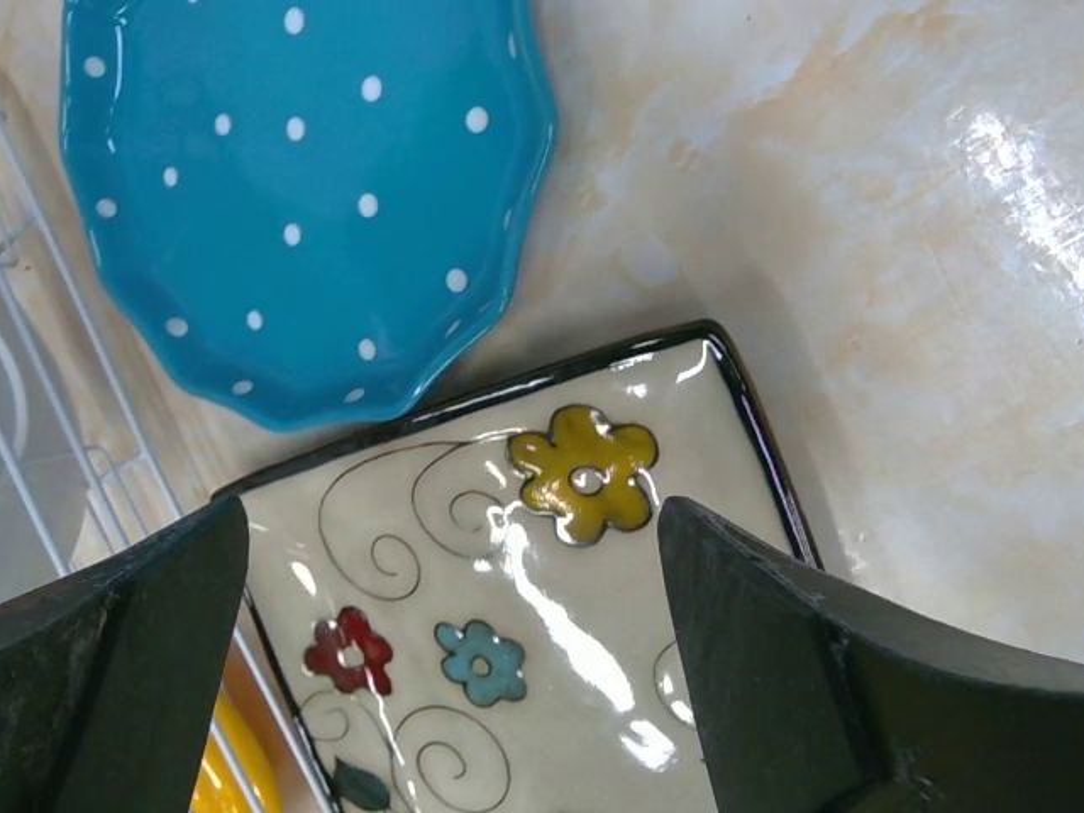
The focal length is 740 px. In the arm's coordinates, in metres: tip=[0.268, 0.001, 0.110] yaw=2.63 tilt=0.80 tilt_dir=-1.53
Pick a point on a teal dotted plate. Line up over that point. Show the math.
Teal dotted plate: at (295, 187)
Where the gripper would land: (586, 430)
Error right in the image ≈ -0.108 m
Error up in the image ≈ 0.074 m
Image right, in the arm's axes = (cos(yaw), sin(yaw)) = (cos(2.63), sin(2.63)) = (-0.872, 0.490)
Image up, in the arm's axes = (-sin(yaw), cos(yaw)) = (-0.490, -0.872)
Move = error right · image right + error up · image up = -0.108 · (-0.872, 0.490) + 0.074 · (-0.490, -0.872) = (0.058, -0.117) m
Target = tip + move = (0.268, 0.001) + (0.058, -0.117) = (0.326, -0.116) m
Distance to move = √(0.058² + (-0.117)²) = 0.131 m
Lined up already (within 0.02 m)? 0.131 ≥ 0.02, so no
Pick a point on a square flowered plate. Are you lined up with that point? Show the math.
Square flowered plate: at (553, 578)
Where the gripper would land: (586, 430)
Error right in the image ≈ -0.012 m
Error up in the image ≈ -0.054 m
Image right, in the arm's axes = (cos(yaw), sin(yaw)) = (cos(2.63), sin(2.63)) = (-0.872, 0.490)
Image up, in the arm's axes = (-sin(yaw), cos(yaw)) = (-0.490, -0.872)
Move = error right · image right + error up · image up = -0.012 · (-0.872, 0.490) + (-0.054) · (-0.490, -0.872) = (0.037, 0.041) m
Target = tip + move = (0.268, 0.001) + (0.037, 0.041) = (0.305, 0.042) m
Distance to move = √(0.037² + 0.041²) = 0.055 m
Lined up (within 0.02 m)? 0.055 ≥ 0.02, so no
